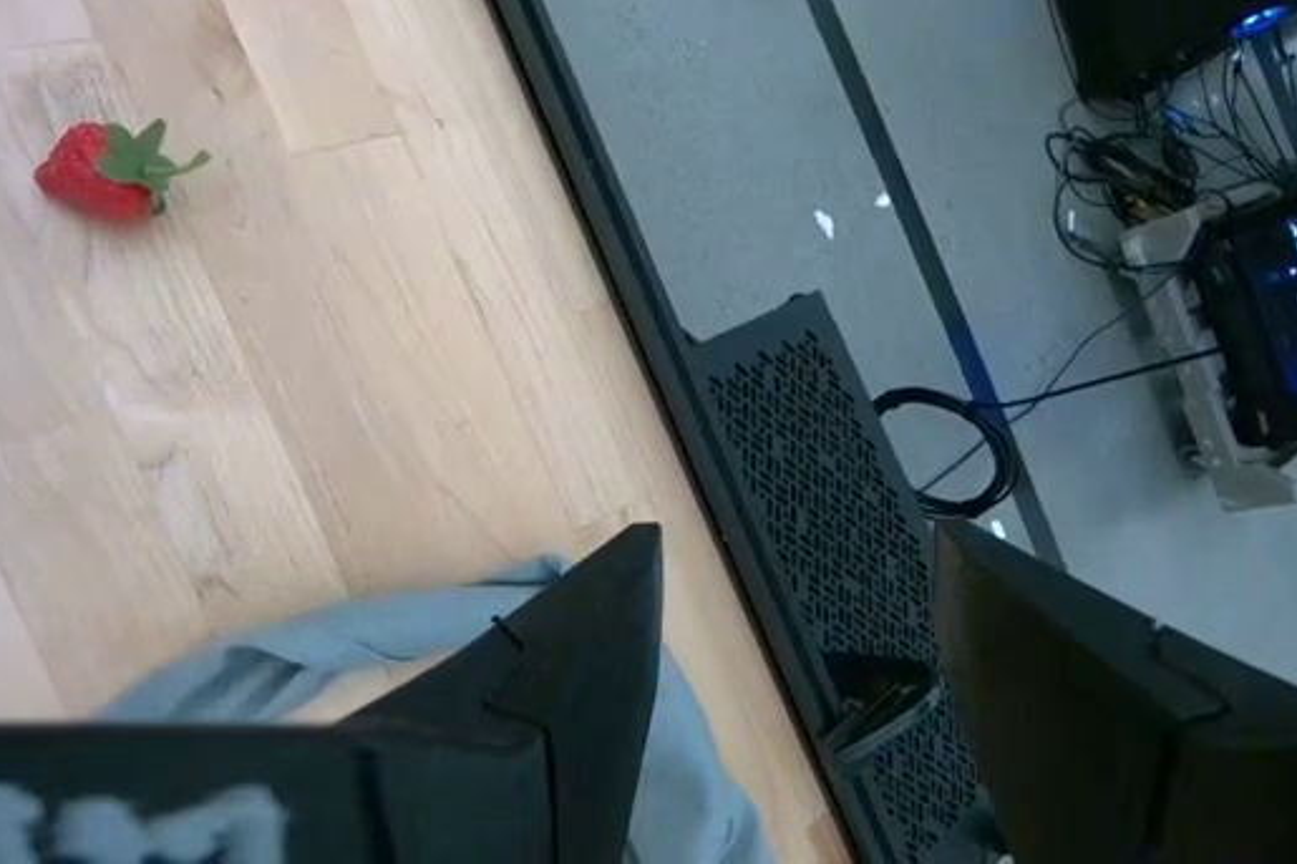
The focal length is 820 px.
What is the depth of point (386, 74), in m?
0.366
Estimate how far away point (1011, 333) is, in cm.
185.4
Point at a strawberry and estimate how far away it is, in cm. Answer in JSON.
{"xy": [104, 172], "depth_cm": 28.3}
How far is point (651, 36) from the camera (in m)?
1.510
